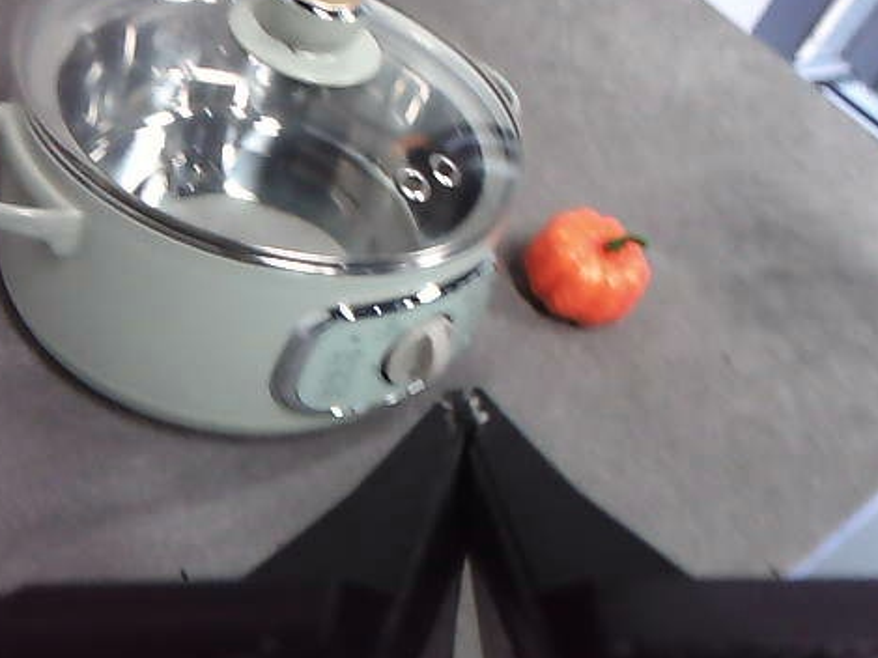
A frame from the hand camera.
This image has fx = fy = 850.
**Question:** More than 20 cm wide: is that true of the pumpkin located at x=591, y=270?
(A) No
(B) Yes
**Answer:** A

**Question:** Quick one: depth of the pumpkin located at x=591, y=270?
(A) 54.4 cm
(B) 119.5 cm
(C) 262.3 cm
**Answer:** A

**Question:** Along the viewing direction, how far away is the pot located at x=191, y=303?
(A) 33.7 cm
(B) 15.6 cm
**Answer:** A

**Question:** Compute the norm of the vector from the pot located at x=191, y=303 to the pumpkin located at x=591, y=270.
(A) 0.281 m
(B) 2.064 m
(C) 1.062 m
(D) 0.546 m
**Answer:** A

